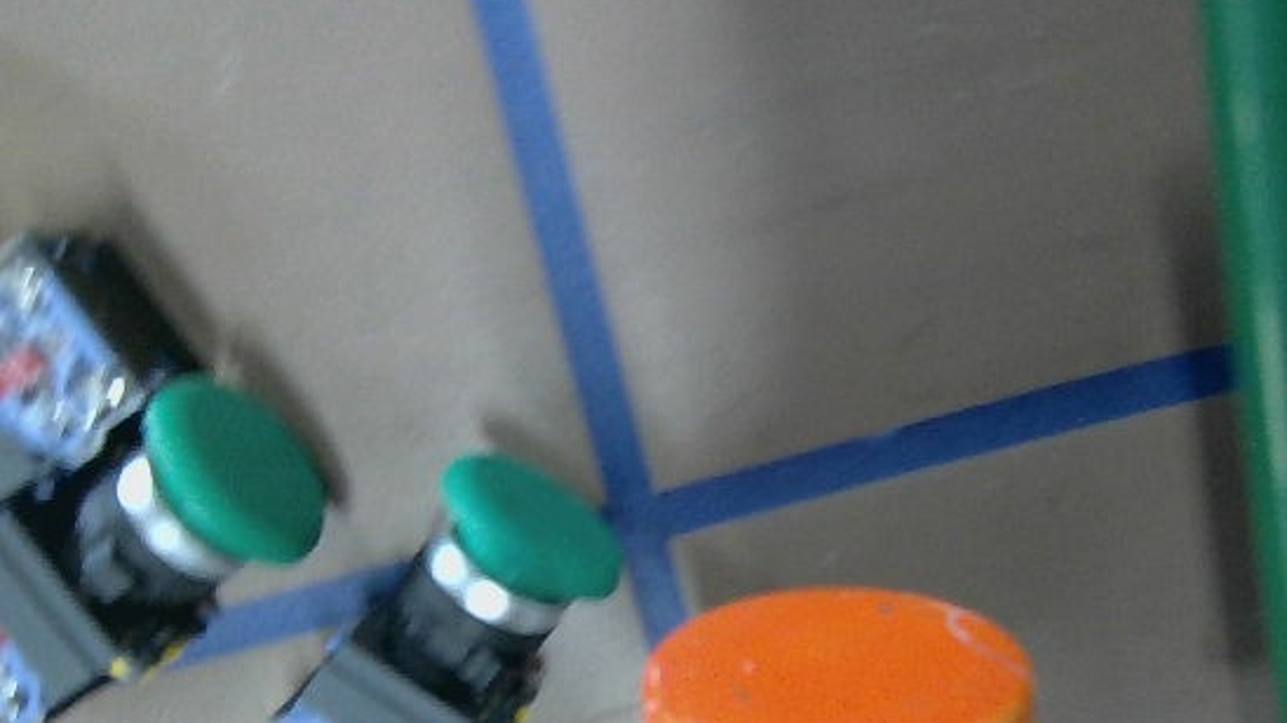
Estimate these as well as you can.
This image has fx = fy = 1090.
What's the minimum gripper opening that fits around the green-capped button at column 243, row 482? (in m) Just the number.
0.036
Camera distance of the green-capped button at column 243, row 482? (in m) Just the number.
0.191
